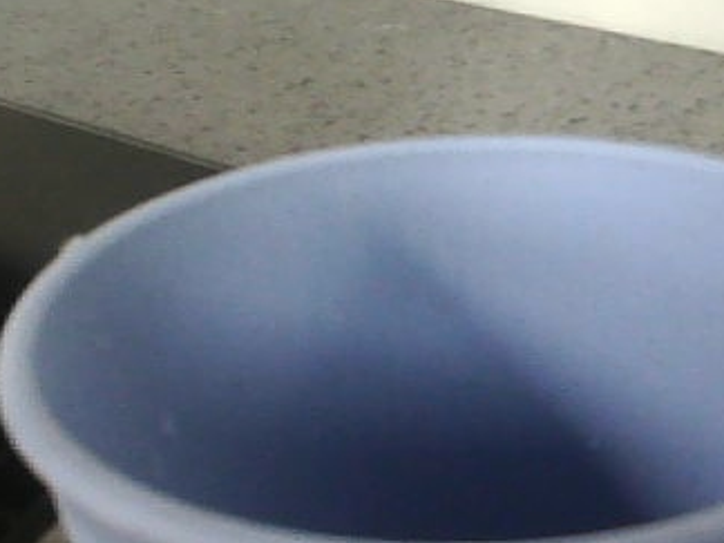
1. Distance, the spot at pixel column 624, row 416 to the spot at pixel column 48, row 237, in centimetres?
It's about 20.3 centimetres.
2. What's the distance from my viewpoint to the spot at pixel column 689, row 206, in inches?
Approximately 4.2 inches.
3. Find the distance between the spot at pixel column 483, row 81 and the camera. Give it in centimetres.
32.4 centimetres, roughly.
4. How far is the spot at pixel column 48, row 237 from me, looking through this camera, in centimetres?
28.9 centimetres, roughly.
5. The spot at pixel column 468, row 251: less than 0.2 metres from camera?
Yes
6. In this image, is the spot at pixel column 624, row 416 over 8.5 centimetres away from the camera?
Yes
